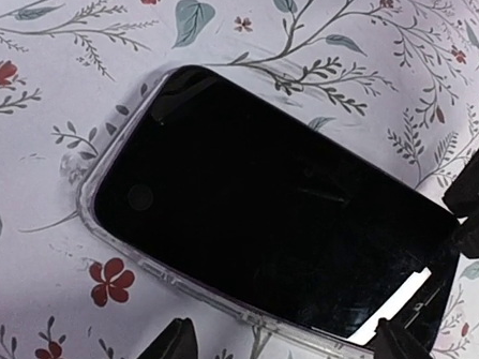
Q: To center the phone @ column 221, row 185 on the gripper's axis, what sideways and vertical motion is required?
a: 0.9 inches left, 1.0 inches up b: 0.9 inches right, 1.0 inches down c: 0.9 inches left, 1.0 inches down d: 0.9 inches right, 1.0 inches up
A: a
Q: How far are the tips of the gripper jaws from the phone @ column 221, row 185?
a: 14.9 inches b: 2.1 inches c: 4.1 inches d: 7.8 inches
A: b
